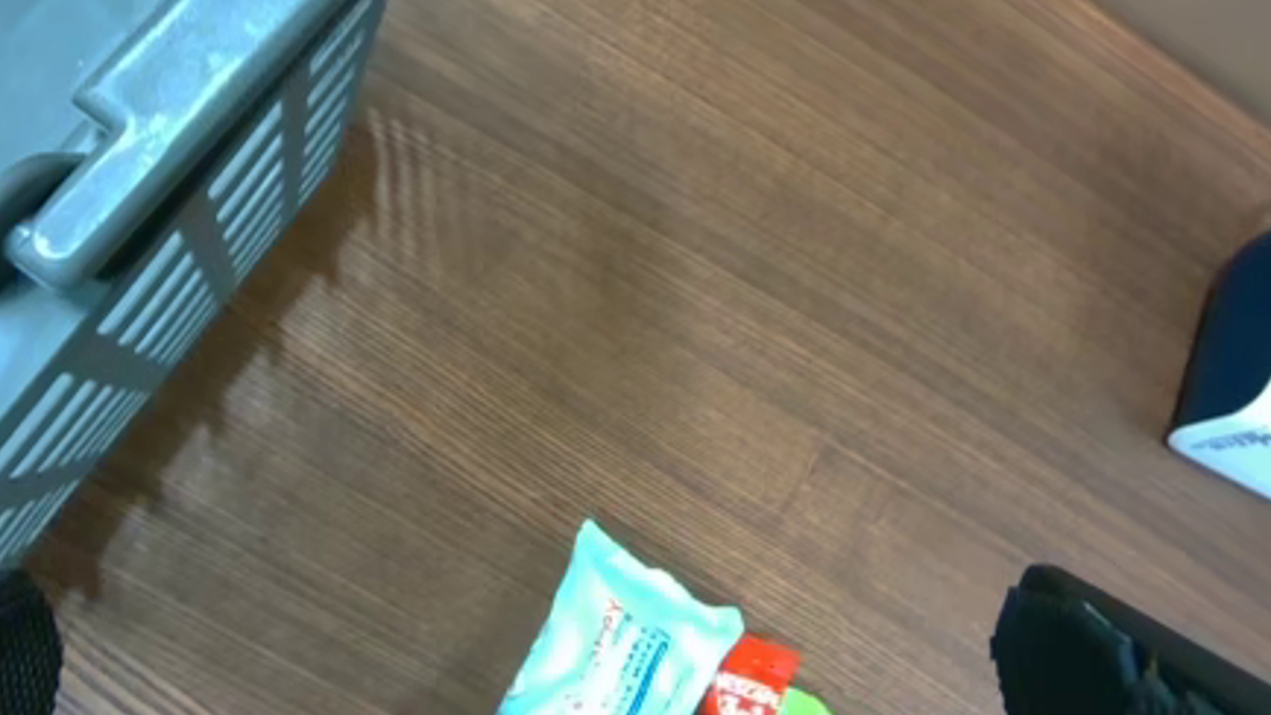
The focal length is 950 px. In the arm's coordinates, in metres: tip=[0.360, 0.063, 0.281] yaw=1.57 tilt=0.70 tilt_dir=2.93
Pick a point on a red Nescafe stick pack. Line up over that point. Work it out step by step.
Red Nescafe stick pack: pixel (742, 704)
Spot straight below the gripper: (395, 532)
Error right in the image ≈ 0.140 m
Error up in the image ≈ -0.066 m
Image right, in the arm's axes = (cos(yaw), sin(yaw)) = (cos(1.57), sin(1.57)) = (0.001, 1.000)
Image up, in the arm's axes = (-sin(yaw), cos(yaw)) = (-1.000, 0.001)
Move = error right × image right + error up × image up = 0.140 × (0.001, 1.000) + (-0.066) × (-1.000, 0.001) = (0.066, 0.140) m
Goal = tip + move = (0.360, 0.063) + (0.066, 0.140) = (0.426, 0.203) m
Length of the move = √(0.066² + 0.140²) = 0.155 m
Lined up already (within 0.02 m)? 0.155 ≥ 0.02, so no
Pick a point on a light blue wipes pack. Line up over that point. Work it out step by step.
Light blue wipes pack: pixel (631, 646)
Spot straight below the gripper: (395, 532)
Error right in the image ≈ 0.090 m
Error up in the image ≈ -0.041 m
Image right, in the arm's axes = (cos(yaw), sin(yaw)) = (cos(1.57), sin(1.57)) = (0.001, 1.000)
Image up, in the arm's axes = (-sin(yaw), cos(yaw)) = (-1.000, 0.001)
Move = error right × image right + error up × image up = 0.090 × (0.001, 1.000) + (-0.041) × (-1.000, 0.001) = (0.041, 0.090) m
Goal = tip + move = (0.360, 0.063) + (0.041, 0.090) = (0.401, 0.153) m
Length of the move = √(0.041² + 0.090²) = 0.099 m
Lined up already (within 0.02 m)? 0.099 ≥ 0.02, so no
